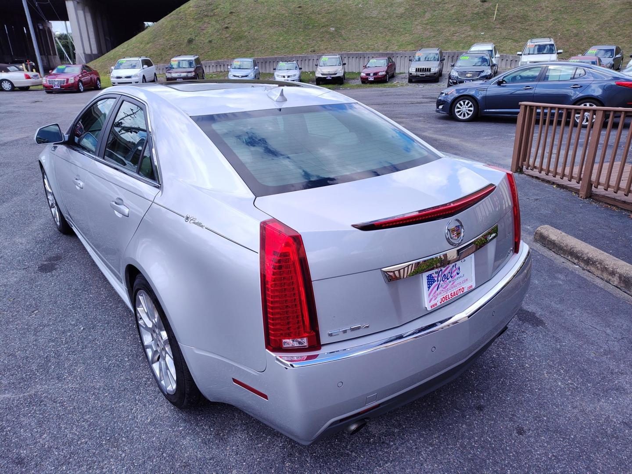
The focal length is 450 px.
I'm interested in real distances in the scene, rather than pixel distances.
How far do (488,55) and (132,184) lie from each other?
2251 centimetres

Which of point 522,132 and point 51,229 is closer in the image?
point 51,229

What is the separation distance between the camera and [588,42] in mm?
33000

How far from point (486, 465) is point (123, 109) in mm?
3069

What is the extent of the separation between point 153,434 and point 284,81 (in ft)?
8.63

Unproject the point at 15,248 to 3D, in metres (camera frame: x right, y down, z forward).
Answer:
(-3.12, 0.12, 4.71)

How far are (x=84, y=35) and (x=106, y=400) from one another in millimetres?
53678

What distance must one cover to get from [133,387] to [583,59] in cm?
2242

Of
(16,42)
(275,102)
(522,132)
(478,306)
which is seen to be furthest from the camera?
(16,42)

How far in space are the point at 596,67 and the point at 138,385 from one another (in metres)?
13.2

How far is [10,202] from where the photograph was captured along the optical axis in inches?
245

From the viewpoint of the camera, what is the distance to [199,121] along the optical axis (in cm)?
248

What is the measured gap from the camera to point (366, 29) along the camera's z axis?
125ft

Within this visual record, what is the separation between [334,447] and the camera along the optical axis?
229 cm

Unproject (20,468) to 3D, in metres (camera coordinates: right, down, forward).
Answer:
(-1.41, 1.11, 2.18)

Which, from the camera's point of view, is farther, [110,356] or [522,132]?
[522,132]

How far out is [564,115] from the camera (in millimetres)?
5984

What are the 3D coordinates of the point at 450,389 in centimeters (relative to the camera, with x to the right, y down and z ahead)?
(80, 91, 270)

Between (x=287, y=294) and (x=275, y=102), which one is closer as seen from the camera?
(x=287, y=294)

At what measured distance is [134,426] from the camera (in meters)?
2.44

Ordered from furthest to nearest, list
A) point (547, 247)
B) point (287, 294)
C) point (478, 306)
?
point (547, 247), point (478, 306), point (287, 294)

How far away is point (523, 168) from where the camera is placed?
23.8ft

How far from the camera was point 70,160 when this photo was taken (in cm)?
373
